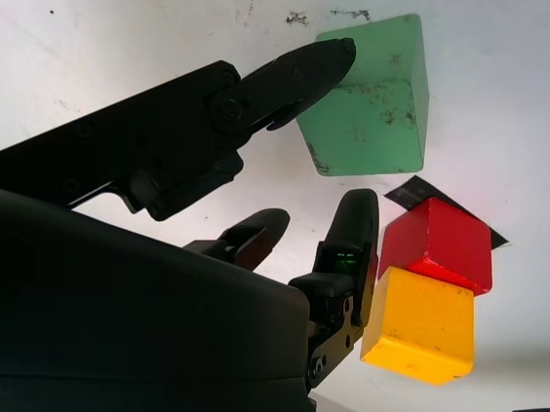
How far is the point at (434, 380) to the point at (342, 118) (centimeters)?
I get 16.5 centimeters.
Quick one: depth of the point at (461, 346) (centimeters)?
Close to 20.1 centimeters.
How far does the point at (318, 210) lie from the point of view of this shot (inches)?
The camera is 11.4 inches from the point at (318, 210).
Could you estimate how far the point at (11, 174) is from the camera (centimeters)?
I'd estimate 6.7 centimeters.
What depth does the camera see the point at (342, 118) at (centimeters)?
15.1 centimeters, roughly.
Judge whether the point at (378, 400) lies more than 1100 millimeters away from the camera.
No
